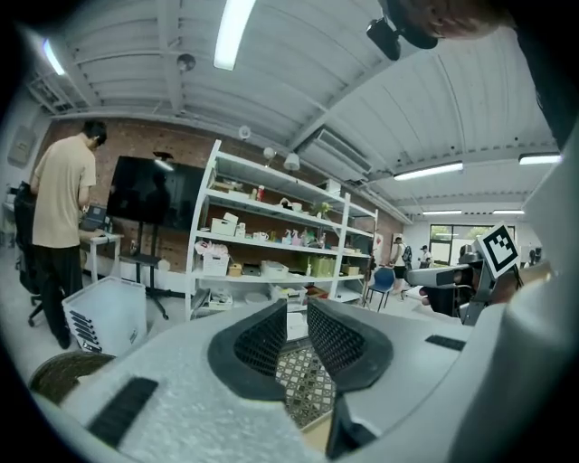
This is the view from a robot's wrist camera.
the surface at [415, 192] camera range (feet) = 10
the surface at [376, 280]/the surface at [408, 152] farther from lens = surface at [376, 280]
the surface at [352, 191] depth estimate (feet) = 10
3D dist the surface at [281, 215] to the surface at [408, 152] (feet) = 8
